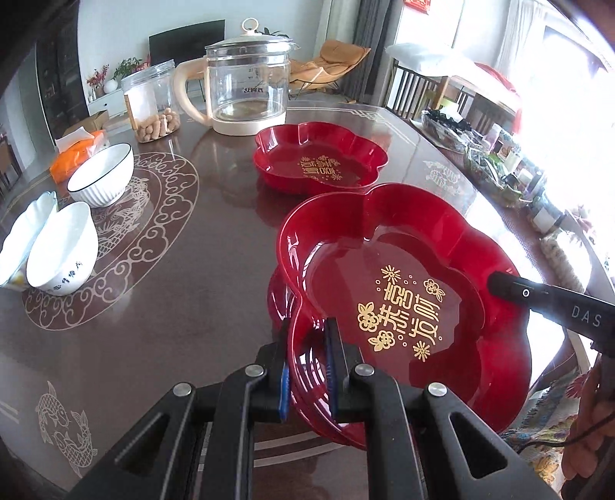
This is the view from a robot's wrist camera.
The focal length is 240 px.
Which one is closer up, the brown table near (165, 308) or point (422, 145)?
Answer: The brown table near (165, 308) is in front.
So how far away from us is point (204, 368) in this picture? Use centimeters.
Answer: Depth: 15.5 cm.
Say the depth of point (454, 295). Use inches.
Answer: I'd say 6.1 in.
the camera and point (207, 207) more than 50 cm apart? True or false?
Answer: False.
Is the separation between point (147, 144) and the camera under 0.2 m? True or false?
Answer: False.
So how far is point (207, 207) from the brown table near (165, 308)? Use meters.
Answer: About 0.126 m.
